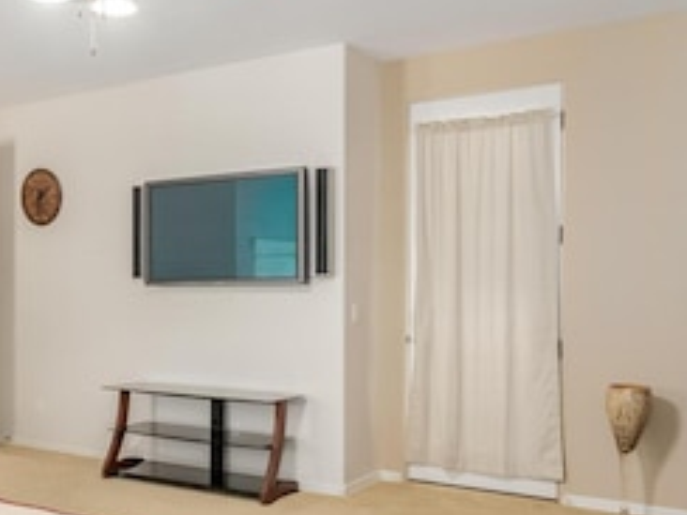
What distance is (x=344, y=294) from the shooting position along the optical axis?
5095mm

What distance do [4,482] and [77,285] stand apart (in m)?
1.57

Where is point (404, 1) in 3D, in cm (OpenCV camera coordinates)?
(26, -125, 440)

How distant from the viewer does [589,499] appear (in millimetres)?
4935

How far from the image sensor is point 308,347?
518cm

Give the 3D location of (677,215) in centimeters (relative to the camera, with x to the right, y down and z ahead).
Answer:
(167, -21, 482)

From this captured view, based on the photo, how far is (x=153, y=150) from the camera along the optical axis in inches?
225

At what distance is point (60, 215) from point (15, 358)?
46.9 inches

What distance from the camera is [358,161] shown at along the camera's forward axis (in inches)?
208

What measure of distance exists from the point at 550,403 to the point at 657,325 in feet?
2.28

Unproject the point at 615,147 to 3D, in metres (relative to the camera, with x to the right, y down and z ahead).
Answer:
(1.41, -0.58, 4.97)

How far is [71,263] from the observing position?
6.04 m

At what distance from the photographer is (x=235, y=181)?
17.5 feet

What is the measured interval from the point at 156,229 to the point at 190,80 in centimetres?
100

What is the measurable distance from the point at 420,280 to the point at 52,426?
2.91 metres

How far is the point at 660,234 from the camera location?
4.86 meters

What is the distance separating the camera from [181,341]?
560cm

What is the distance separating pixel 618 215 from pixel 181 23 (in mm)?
2555
